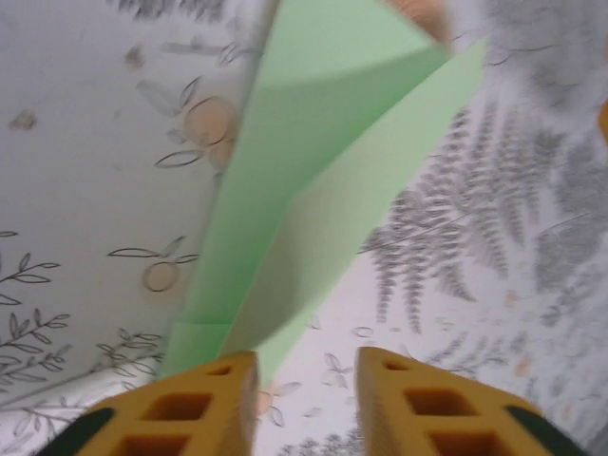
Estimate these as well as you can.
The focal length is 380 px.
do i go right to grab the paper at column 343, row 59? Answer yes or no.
yes
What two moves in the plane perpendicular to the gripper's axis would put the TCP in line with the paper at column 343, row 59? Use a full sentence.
The sideways and vertical offset from the gripper's axis to the paper at column 343, row 59 is 11mm right and 69mm up.
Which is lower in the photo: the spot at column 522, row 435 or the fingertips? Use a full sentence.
In the photo, the spot at column 522, row 435 appears lower than the fingertips.
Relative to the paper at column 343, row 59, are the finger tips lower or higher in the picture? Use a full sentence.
In the picture, the finger tips appear lower than the paper at column 343, row 59.
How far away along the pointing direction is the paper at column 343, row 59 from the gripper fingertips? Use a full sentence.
In the pointing direction, the distance still to close between the jaws and the paper at column 343, row 59 is 56mm.
